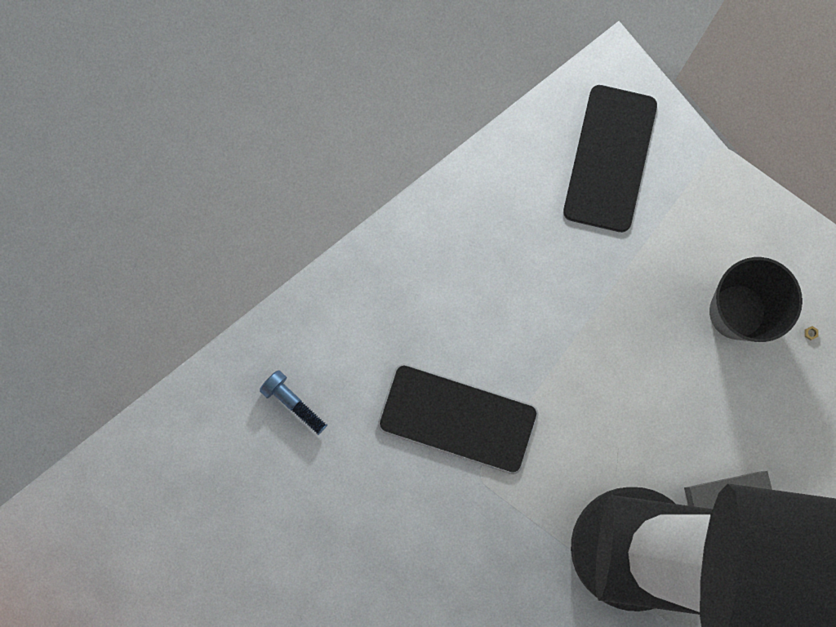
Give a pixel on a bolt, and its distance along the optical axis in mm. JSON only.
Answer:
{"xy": [291, 401], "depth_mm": 1411}

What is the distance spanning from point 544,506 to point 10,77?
1370mm

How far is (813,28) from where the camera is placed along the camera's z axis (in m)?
1.781

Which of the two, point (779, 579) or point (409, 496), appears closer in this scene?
point (779, 579)

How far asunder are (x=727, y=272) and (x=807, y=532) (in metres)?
0.654

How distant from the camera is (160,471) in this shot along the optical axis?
1.425 m

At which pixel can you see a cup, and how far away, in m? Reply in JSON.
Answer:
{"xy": [756, 300], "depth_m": 1.443}

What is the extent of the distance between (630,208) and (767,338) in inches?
8.18

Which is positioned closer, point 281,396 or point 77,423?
point 281,396

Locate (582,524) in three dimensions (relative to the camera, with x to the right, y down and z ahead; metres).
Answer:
(0.167, 0.214, 1.383)

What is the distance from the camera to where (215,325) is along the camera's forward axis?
2.270 m

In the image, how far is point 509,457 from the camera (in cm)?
141.8

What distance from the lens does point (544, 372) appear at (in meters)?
1.438

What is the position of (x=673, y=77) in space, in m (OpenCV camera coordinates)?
(0.436, -0.402, 2.325)

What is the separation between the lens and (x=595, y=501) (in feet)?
4.555

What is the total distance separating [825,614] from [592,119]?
0.832 m

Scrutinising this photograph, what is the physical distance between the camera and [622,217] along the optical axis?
4.762 feet

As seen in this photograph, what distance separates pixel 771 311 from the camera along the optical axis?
142.1 cm
